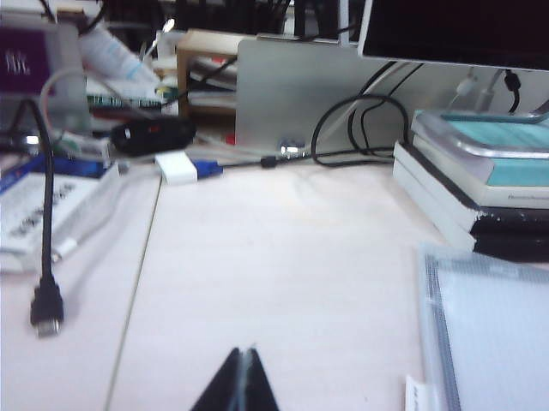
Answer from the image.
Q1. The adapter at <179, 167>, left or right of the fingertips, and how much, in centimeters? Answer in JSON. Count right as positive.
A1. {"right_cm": -12.2}

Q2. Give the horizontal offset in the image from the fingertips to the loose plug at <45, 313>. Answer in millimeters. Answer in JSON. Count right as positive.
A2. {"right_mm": -155}

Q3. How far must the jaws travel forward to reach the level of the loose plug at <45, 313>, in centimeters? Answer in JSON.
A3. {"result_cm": 13.4}

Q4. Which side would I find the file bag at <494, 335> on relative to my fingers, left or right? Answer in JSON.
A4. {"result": "right"}

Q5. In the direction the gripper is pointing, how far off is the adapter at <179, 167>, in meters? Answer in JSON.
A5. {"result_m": 0.383}

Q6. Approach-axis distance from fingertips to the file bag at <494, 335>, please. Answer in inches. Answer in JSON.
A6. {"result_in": 6.3}

